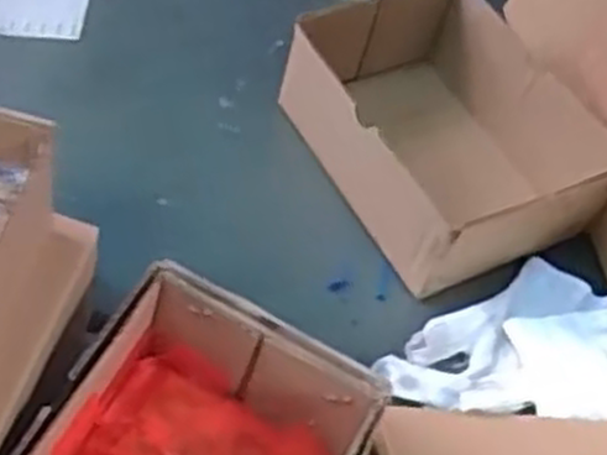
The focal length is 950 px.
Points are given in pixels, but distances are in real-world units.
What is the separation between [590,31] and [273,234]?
0.289 meters

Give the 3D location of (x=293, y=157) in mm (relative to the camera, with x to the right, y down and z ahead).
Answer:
(-8, -53, 719)

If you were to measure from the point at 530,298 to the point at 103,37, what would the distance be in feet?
1.252

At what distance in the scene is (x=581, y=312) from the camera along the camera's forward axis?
674 millimetres

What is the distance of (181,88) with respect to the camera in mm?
742

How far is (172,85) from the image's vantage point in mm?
743

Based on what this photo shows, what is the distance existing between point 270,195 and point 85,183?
0.446 ft

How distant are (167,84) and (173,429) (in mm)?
294

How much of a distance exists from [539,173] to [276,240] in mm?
192

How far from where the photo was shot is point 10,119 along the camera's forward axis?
465 millimetres

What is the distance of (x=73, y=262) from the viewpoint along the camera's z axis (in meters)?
0.527

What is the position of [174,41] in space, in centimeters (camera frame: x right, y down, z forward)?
(-10.6, -15.4, 77.5)

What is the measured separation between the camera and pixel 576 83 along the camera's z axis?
73.9 centimetres

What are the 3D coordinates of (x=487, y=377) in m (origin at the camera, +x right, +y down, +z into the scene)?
(0.113, 0.093, 0.628)

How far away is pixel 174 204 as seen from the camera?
2.256ft

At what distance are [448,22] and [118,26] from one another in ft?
0.860

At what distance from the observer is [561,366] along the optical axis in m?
0.649

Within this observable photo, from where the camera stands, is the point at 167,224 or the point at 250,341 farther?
the point at 167,224

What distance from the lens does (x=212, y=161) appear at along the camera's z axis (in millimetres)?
717

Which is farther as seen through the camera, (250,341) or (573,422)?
(573,422)
